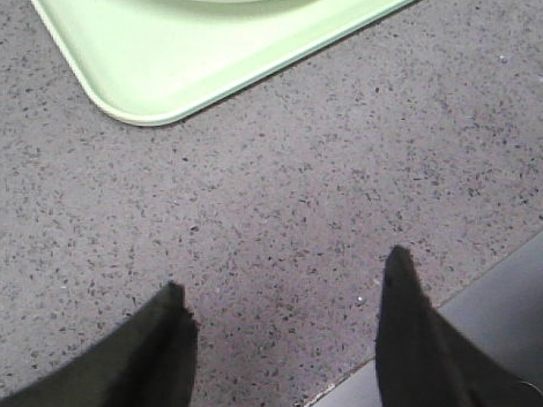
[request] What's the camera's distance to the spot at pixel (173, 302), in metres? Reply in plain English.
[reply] The camera is separated from the spot at pixel (173, 302) by 0.108 metres.
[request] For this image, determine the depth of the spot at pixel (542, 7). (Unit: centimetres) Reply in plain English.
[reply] The spot at pixel (542, 7) lies at roughly 33.9 centimetres from the camera.
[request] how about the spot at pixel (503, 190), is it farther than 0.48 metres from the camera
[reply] no
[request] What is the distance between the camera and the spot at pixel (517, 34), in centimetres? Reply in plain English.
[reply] The spot at pixel (517, 34) sits 33.1 centimetres from the camera.
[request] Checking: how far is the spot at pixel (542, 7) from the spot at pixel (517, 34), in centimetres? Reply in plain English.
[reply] The actual distance between the spot at pixel (542, 7) and the spot at pixel (517, 34) is close to 2.8 centimetres.
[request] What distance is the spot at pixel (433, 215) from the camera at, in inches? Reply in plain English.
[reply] The spot at pixel (433, 215) lies at roughly 11.3 inches from the camera.
